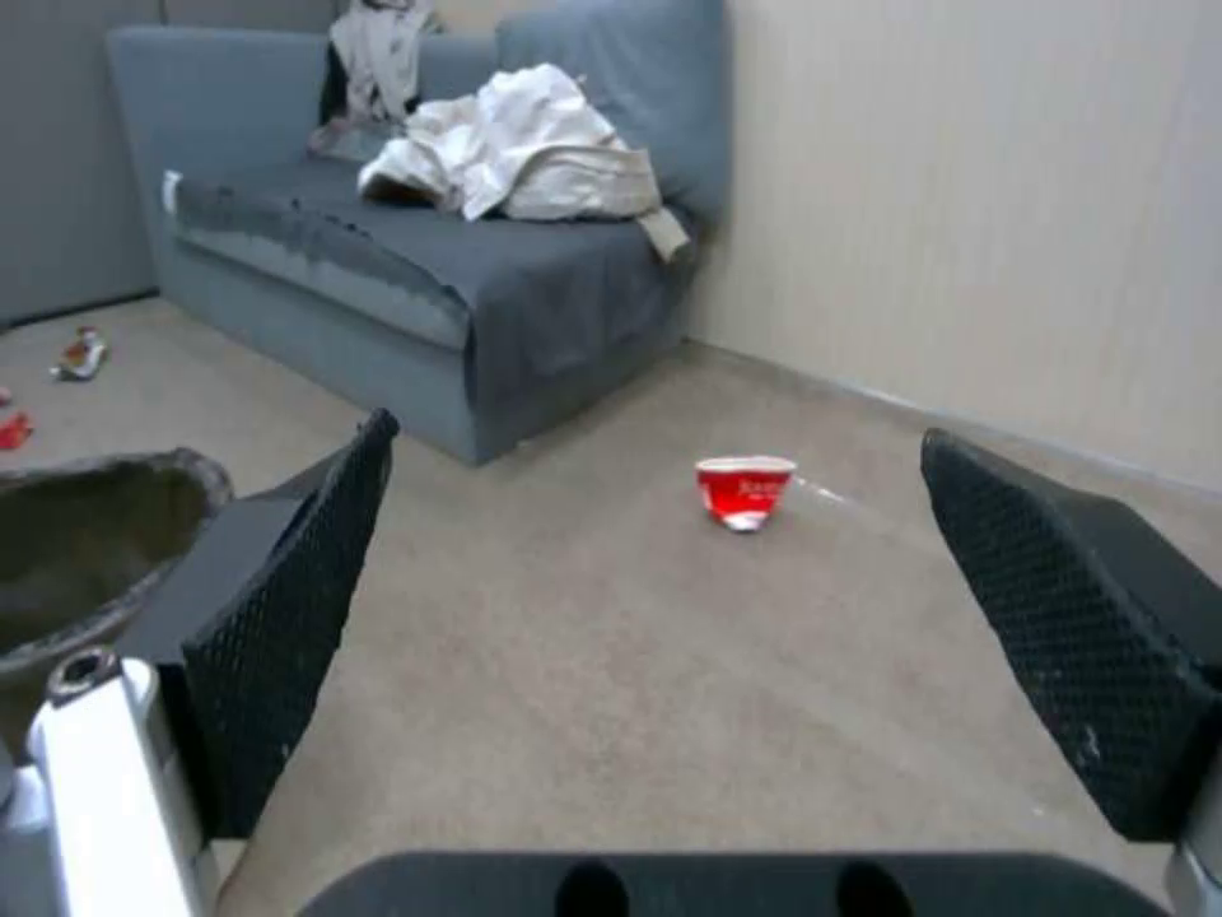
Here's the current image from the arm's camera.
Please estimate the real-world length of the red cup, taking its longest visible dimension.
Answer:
about 125mm
